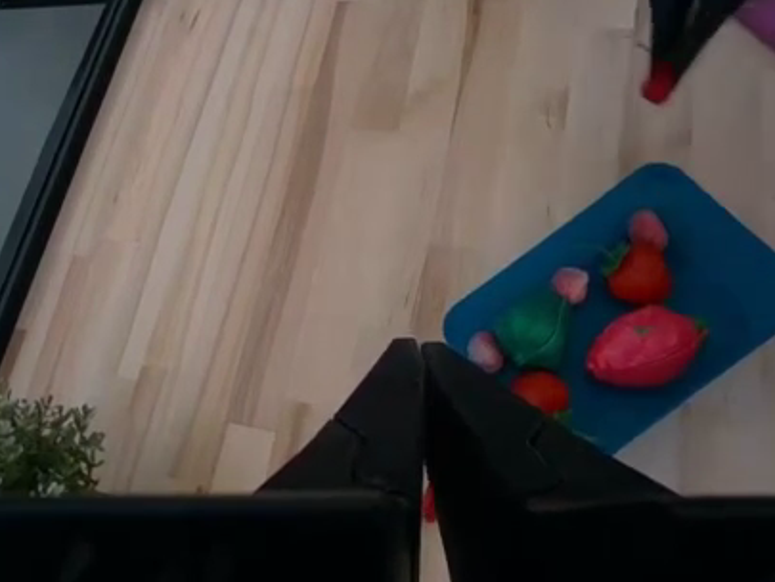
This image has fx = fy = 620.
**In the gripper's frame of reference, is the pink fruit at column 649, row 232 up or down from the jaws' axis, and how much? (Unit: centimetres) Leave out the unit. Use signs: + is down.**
6.8

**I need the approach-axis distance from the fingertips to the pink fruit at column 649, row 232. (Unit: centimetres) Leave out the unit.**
31.5

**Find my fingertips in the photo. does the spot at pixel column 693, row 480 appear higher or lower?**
lower

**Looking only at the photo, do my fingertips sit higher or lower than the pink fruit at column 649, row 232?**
lower

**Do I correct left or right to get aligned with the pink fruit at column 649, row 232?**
right

